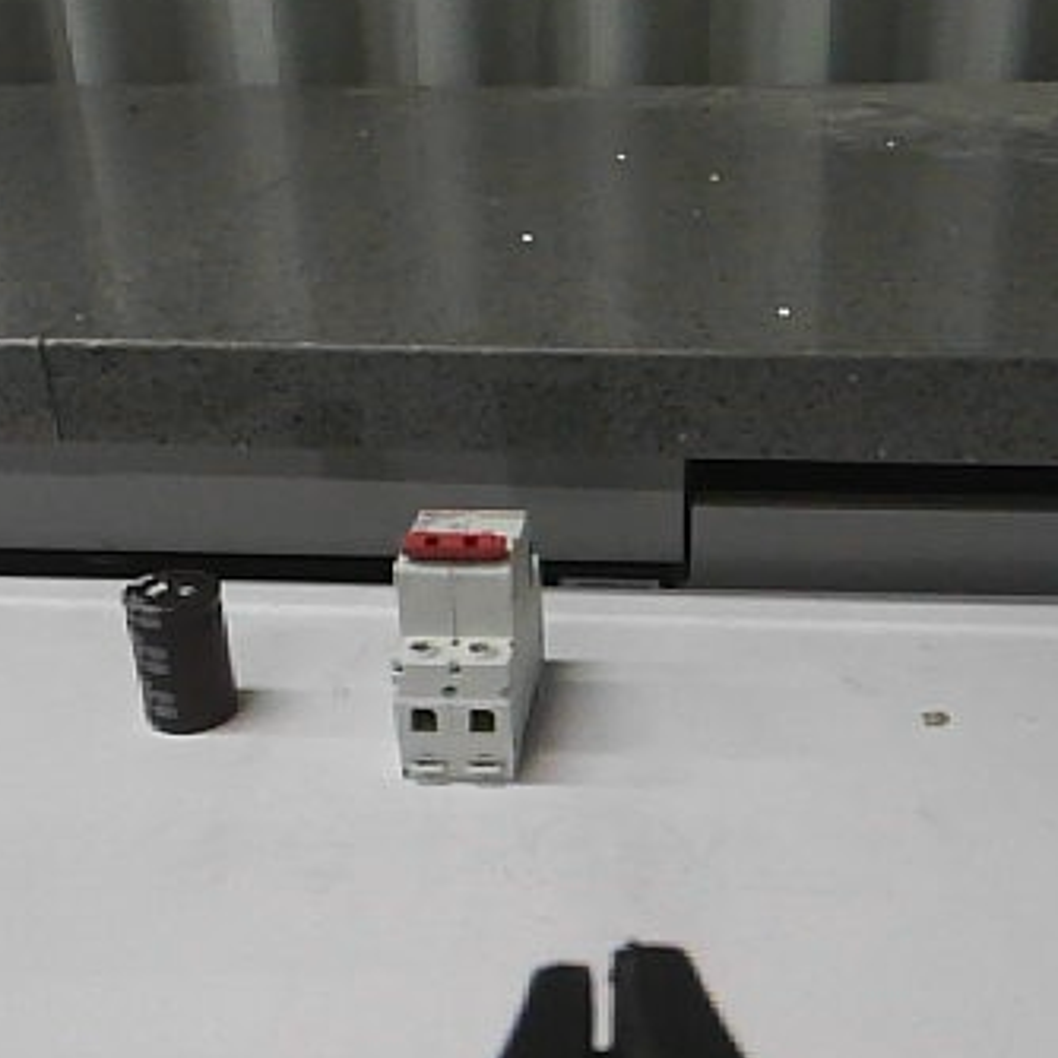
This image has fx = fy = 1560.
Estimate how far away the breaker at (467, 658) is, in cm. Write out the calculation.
Actual span ≈ 8.2 cm
Endpoints: (467, 511), (467, 780)
Apparent span = 780 - 511 = 269 px
Distance from the camera = focal length · actual span / apparent span = 1560 · 8.2 / 269 = 47.6 cm
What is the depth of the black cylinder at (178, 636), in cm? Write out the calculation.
Actual span ≈ 5.3 cm
Endpoints: (167, 571), (195, 733)
Apparent span = √((195 - 167)² + (733 - 571)²) = 164 px
Distance from the camera = focal length · actual span / apparent span = 1560 · 5.3 / 164 = 50.4 cm
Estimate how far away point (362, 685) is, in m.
0.531
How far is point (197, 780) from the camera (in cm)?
48.1
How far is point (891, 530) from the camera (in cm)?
57.0
